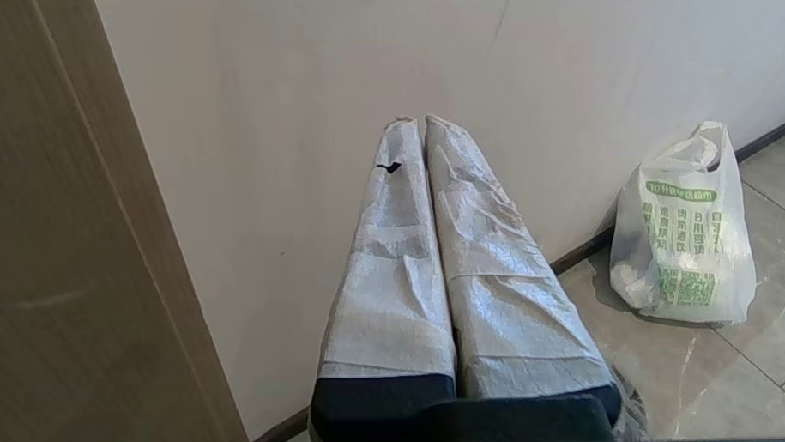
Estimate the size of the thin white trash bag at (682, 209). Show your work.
Actual span ≈ 32.5 cm
Opposite edges: (682, 141), (682, 320)
Apparent span = 320 - 141 = 179 px
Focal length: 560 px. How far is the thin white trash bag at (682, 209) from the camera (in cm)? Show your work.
Distance = focal length × actual span / apparent span = 560 × 32.5 / 179 = 101.7 cm
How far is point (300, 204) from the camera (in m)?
0.549
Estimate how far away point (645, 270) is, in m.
1.006
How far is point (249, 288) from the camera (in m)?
0.588
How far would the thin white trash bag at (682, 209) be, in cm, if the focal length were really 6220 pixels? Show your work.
Distance = focal length × actual span / apparent span = 6220 × 32.5 / 179 = 1129.3 cm
